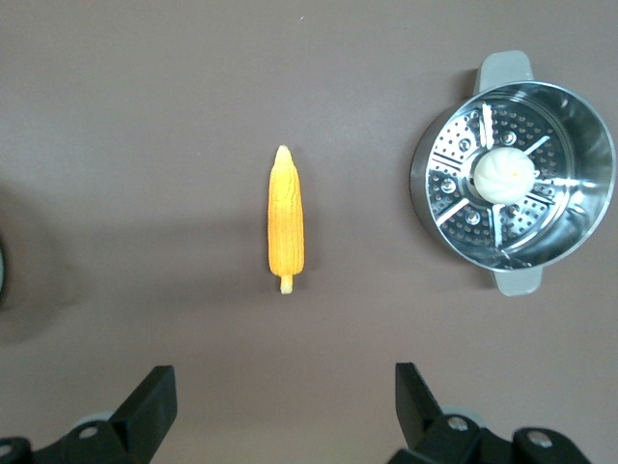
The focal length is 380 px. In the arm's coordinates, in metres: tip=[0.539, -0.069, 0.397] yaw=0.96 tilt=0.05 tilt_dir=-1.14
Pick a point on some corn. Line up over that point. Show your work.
Corn: pixel (286, 236)
Spot straight below the gripper: (308, 231)
Error right in the picture ≈ -0.029 m
Error up in the picture ≈ 0.000 m
Picture right, in the arm's axes = (cos(yaw), sin(yaw)) = (cos(0.96), sin(0.96)) = (0.574, 0.819)
Picture up, in the arm's axes = (-sin(yaw), cos(yaw)) = (-0.819, 0.574)
Move = error right × picture right + error up × picture up = -0.029 × (0.574, 0.819) + 0.000 × (-0.819, 0.574) = (-0.017, -0.024) m
Goal = tip + move = (0.539, -0.069) + (-0.017, -0.024) = (0.522, -0.093) m
Distance to move = √((-0.017)² + (-0.024)²) = 0.029 m
Lined up to begin with (within 0.02 m)? 0.029 ≥ 0.02, so no
